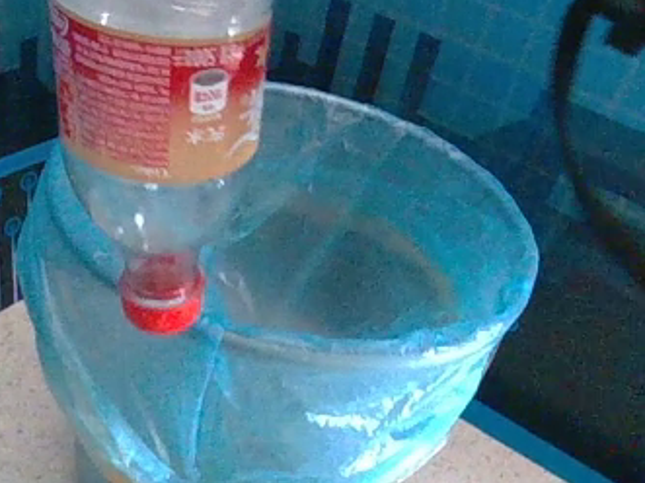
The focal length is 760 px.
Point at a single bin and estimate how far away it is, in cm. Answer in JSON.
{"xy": [314, 406], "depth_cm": 32.1}
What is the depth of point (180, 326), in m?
0.288
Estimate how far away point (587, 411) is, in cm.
67.7
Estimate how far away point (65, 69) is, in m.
0.194
